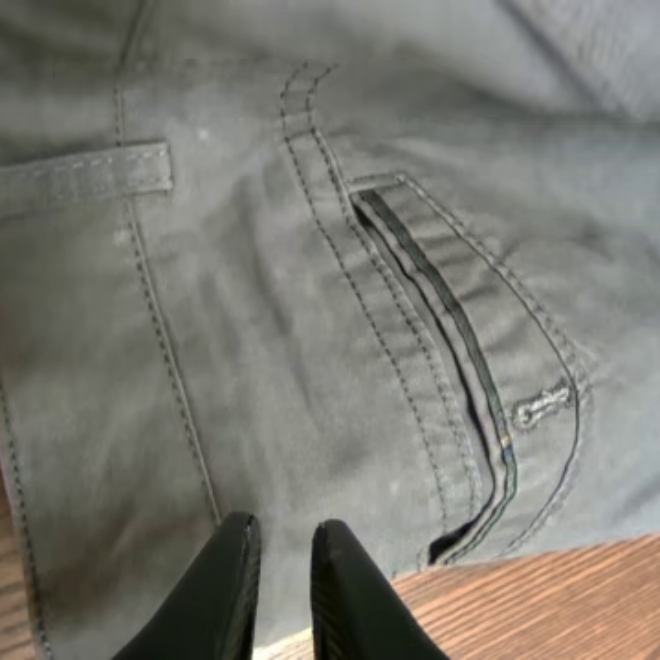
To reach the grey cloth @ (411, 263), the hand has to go right.
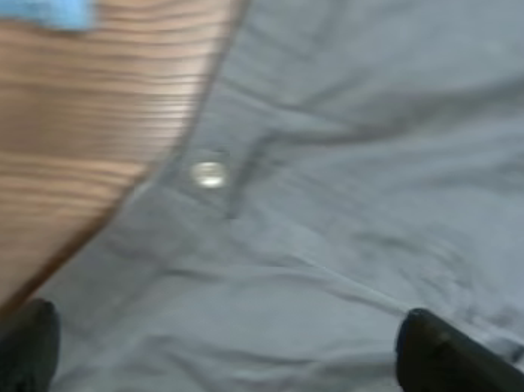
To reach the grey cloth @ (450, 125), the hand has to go right.
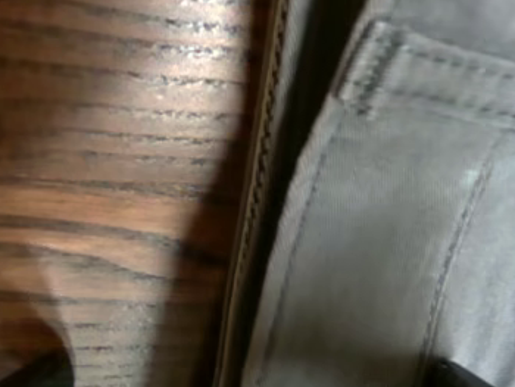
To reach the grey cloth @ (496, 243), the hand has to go right.
